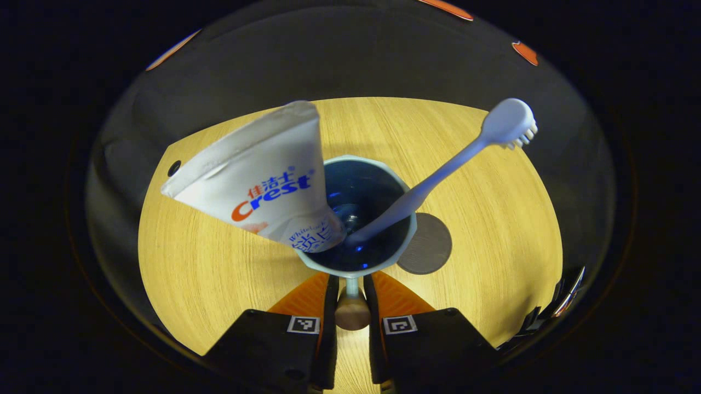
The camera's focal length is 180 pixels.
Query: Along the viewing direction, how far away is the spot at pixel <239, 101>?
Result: I'd say 11.3 inches.
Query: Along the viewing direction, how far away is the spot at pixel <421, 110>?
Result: I'd say 15.0 inches.
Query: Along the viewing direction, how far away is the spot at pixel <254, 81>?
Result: I'd say 9.7 inches.
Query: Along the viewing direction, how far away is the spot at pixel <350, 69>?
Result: I'd say 10.7 inches.
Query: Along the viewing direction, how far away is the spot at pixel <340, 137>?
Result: I'd say 13.2 inches.
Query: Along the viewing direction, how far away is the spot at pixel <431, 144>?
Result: I'd say 13.4 inches.
